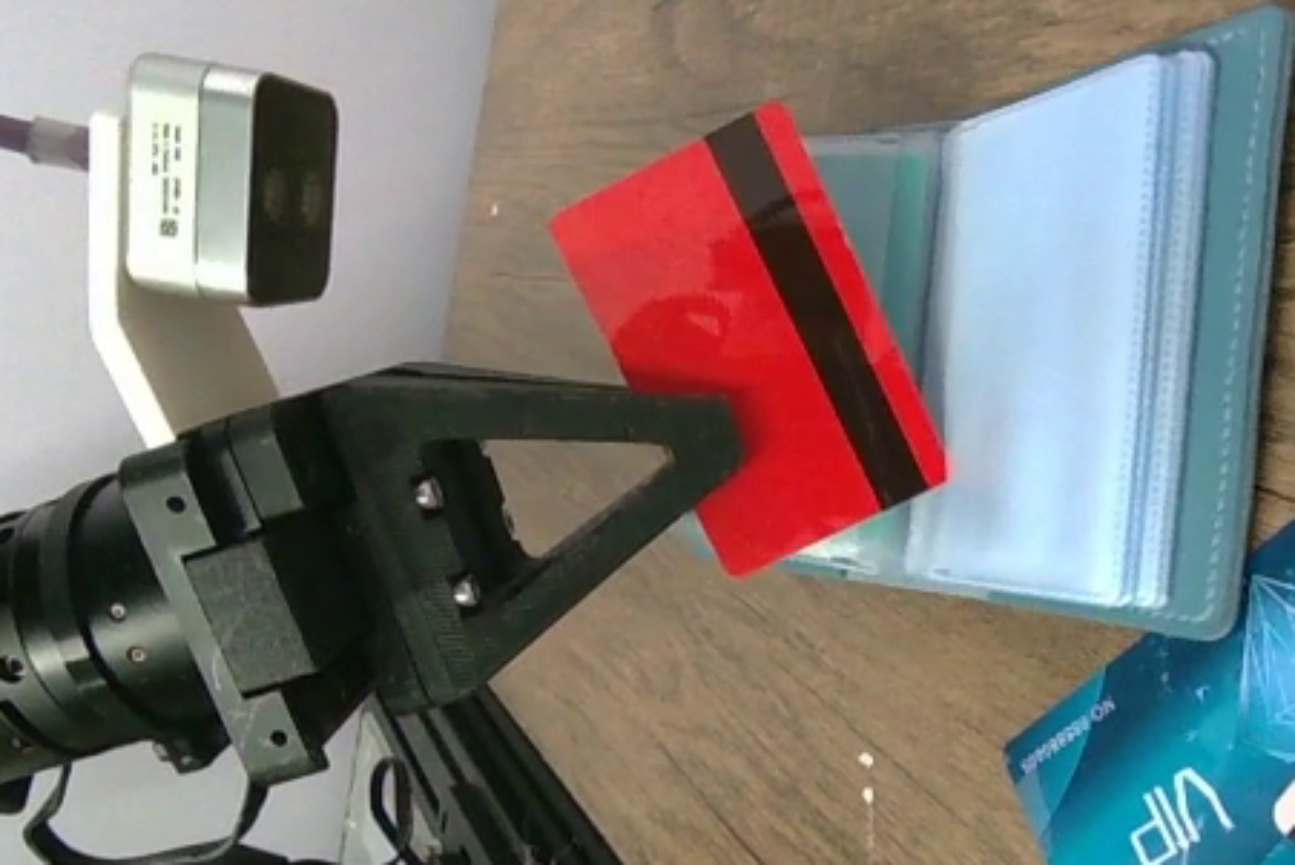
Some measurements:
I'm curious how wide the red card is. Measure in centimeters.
4.8 cm
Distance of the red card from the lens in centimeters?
23.1 cm
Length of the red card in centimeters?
8.3 cm
